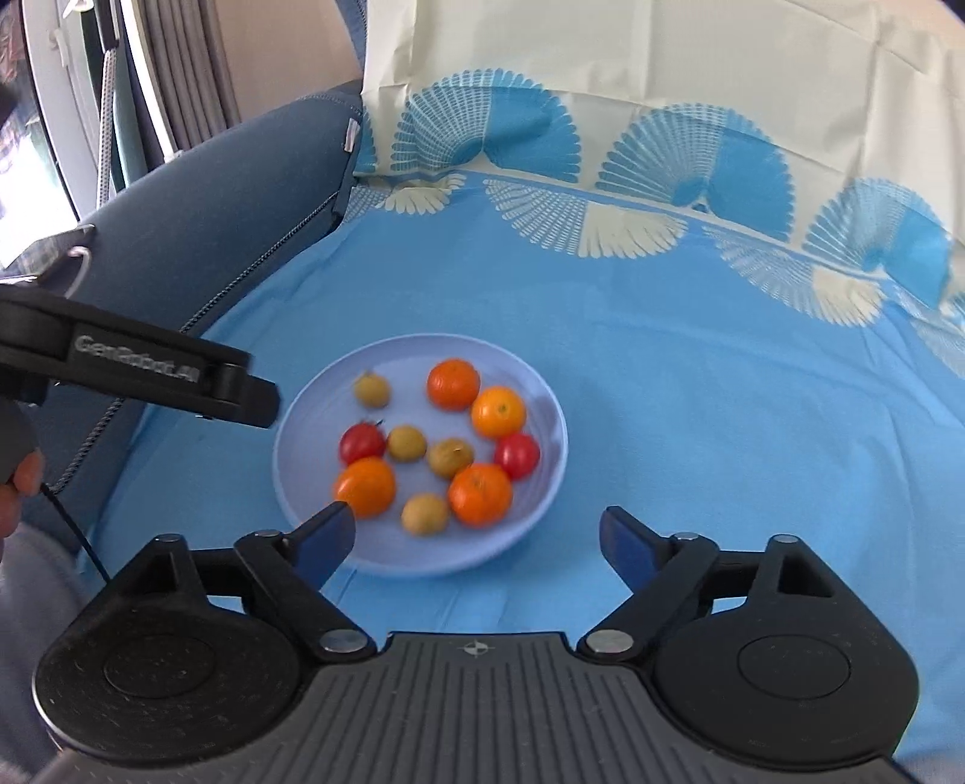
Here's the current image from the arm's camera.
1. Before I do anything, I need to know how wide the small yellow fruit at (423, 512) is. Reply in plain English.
28 millimetres
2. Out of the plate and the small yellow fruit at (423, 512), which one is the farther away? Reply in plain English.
The plate lies farther out.
